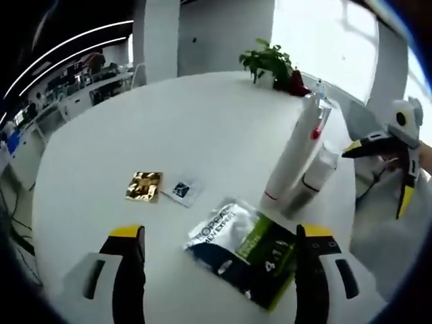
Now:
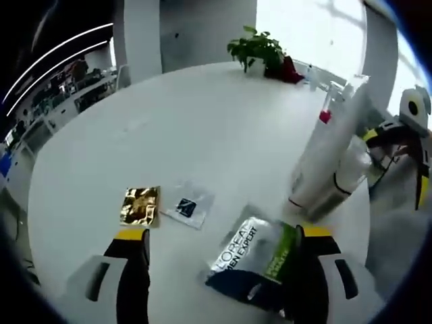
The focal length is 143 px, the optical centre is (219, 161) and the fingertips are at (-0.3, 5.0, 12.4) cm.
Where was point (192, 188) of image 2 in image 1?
[188, 175]
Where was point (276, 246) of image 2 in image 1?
[249, 231]
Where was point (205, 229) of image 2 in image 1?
[193, 207]
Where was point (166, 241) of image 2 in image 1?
[161, 214]
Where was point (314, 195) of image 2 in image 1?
[286, 190]
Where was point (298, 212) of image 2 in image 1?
[274, 204]
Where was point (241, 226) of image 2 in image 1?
[222, 209]
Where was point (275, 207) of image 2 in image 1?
[253, 198]
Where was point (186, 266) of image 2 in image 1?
[173, 235]
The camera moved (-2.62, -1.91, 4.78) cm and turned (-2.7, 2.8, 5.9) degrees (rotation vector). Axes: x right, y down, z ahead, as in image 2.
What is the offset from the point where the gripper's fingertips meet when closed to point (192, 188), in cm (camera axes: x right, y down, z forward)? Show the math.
Match in image 1: (188, 175)
Lens distortion: small
Without the rotation = (188, 175) rotated by (2.7, -2.8, -5.9) degrees = (182, 172)
Shift in y = 172 - 188 = -16 px
Pixels from centre = 172 - 161 = 11 px
Depth = (focal length * move down - pixels from centre * move ahead) / shift = (143 * (-1.91) - 11 * 4.78) / (-16) = (-273.13 - 52.58) / (-16) = -325.71 / (-16) = 20.4 cm
Right of the camera = (x - centre x) * depth / focal length = (192 - 219) * 20.4 / 143 = -3.9 cm
Down from the camera = (y - centre y) * depth / focal length = (188 - 161) * 20.4 / 143 = 3.9 cm
From the fingertips = (right, down, depth) - fingertips = (-3.9, 3.9, 20.4) - (-0.3, 5.0, 12.4) = (-3.6, -1.1, 8.0) cm
Between the fingers? no
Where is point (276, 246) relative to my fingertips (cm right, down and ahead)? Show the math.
Match in image 1: (249, 231)
Lens distortion: too large to triangulate
Depth ~ 14.4 cm
Right of the camera ~ 7.1 cm
Down from the camera ~ 10.5 cm
From the fingertips = (right, down, depth) - fingertips = (7.1, 10.5, 14.4) - (-0.3, 5.0, 12.4) = (7.4, 5.5, 2.0) cm
Between the fingers? no
